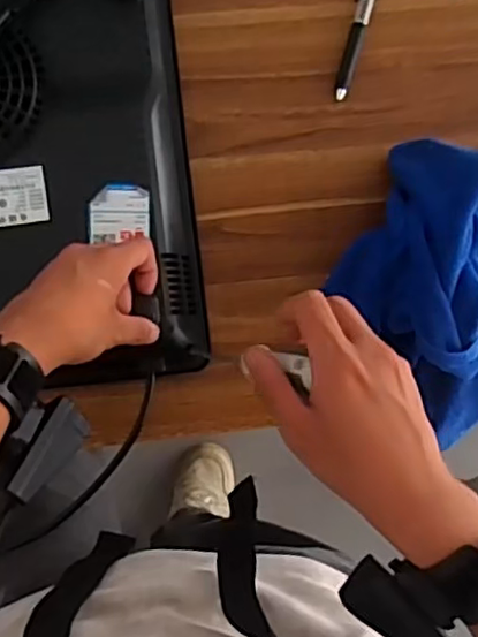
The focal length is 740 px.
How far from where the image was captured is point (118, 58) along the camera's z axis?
0.574 m

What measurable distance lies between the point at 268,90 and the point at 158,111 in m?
0.105

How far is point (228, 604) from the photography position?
47.2 centimetres

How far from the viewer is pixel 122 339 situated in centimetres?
50.8

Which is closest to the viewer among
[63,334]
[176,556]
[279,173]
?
[63,334]

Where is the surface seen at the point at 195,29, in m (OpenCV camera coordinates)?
(-0.037, -0.235, 0.626)

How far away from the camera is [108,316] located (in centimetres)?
48.1

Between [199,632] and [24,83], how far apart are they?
1.351 ft

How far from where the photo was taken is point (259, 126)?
62.7cm

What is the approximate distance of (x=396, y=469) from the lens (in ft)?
1.243

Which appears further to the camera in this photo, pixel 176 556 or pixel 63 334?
pixel 176 556

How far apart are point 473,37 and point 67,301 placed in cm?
43.9

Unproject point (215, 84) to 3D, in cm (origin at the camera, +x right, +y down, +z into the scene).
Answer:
(-2.0, -19.0, 62.6)

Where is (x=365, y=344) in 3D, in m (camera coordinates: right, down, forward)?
(0.068, 0.015, 0.397)

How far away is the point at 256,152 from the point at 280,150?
2.0 cm

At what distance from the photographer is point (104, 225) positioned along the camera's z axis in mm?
554

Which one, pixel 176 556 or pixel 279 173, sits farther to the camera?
pixel 279 173

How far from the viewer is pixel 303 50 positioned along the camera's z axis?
635 mm

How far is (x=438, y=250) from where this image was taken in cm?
54.6

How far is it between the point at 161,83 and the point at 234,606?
0.393 meters

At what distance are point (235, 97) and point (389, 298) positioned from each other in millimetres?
212

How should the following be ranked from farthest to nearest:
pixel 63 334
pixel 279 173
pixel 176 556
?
1. pixel 279 173
2. pixel 176 556
3. pixel 63 334
